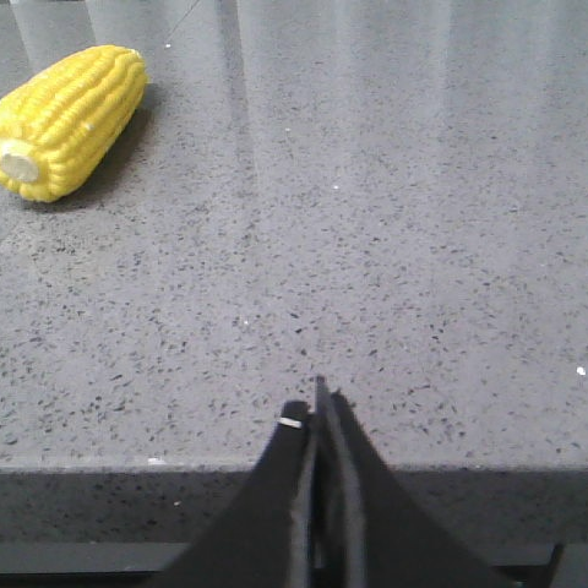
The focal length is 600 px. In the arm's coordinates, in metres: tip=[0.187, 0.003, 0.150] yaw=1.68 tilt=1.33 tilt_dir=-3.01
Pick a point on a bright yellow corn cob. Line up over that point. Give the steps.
Bright yellow corn cob: pixel (45, 135)
Going straight down, the gripper lands at: (336, 572)
Gap right in the picture ≈ -0.119 m
Gap up in the picture ≈ 0.180 m
Picture right, in the arm's axes = (cos(yaw), sin(yaw)) = (cos(1.68), sin(1.68)) = (-0.109, 0.994)
Picture up, in the arm's axes = (-sin(yaw), cos(yaw)) = (-0.994, -0.109)
Move = gap right × picture right + gap up × picture up = -0.119 × (-0.109, 0.994) + 0.180 × (-0.994, -0.109) = (-0.166, -0.138) m
Goal = tip + move = (0.187, 0.003) + (-0.166, -0.138) = (0.021, -0.135) m
Length of the move = √((-0.166)² + (-0.138)²) = 0.216 m
Lined up before the move (within 0.02 m)? 0.216 ≥ 0.02, so no
